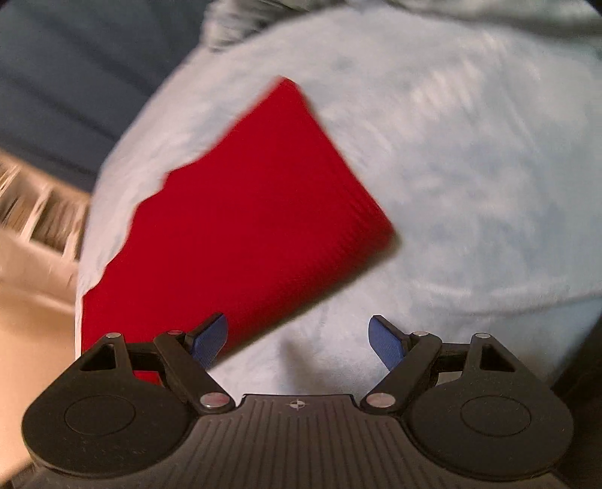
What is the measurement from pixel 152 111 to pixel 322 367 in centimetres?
115.9

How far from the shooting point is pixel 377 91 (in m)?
0.255

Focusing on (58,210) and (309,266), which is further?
(58,210)

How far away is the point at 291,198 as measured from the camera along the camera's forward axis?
0.245 meters

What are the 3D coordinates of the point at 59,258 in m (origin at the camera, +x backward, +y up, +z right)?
(-0.874, -0.025, -1.016)

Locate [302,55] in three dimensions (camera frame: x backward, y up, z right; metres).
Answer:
(-0.379, 0.323, 0.007)

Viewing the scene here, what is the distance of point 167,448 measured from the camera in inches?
1.54

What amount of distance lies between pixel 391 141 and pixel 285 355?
0.202m

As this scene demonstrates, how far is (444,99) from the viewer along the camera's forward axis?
20.5cm

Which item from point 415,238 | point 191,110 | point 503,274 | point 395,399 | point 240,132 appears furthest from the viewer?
point 191,110

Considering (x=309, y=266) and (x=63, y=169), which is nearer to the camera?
(x=309, y=266)

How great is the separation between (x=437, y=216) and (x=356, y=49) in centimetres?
28.3

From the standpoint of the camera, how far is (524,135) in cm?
15.2

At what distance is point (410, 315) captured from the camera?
17.0cm

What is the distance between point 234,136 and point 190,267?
17.8 centimetres

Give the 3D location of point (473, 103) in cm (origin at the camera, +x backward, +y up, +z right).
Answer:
(-18.6, 13.1, 15.3)

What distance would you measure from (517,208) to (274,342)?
0.690 feet

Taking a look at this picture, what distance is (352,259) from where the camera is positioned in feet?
0.637

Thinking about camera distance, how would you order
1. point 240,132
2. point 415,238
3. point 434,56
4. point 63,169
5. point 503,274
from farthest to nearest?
point 63,169 > point 240,132 > point 434,56 > point 415,238 > point 503,274

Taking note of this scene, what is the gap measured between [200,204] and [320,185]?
16.9cm

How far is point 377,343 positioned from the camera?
123 millimetres

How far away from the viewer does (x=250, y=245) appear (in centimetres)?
25.1

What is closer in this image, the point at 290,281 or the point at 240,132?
the point at 290,281
